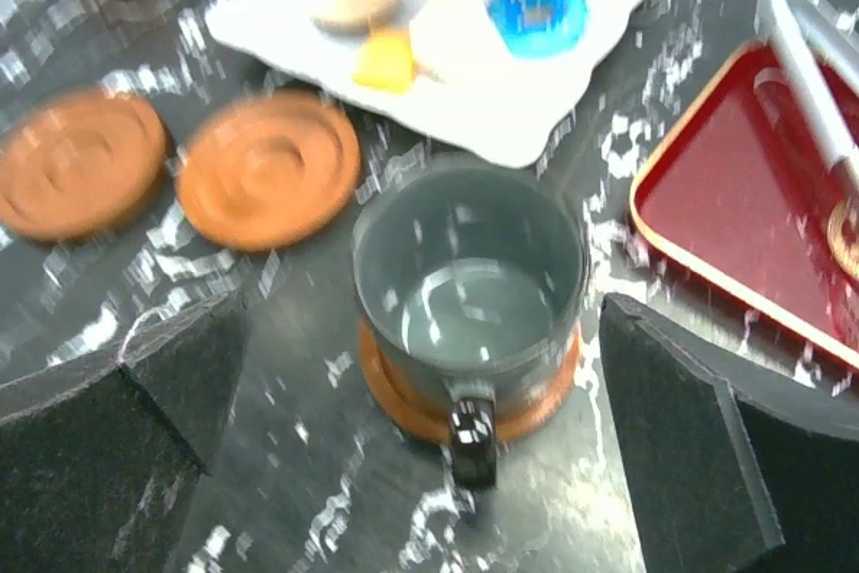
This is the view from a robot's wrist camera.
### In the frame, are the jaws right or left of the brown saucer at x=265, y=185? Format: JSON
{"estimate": "right"}

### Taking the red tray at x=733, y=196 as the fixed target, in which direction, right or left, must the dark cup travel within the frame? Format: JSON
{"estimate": "right"}

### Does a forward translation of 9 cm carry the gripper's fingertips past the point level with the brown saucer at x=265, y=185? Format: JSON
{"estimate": false}

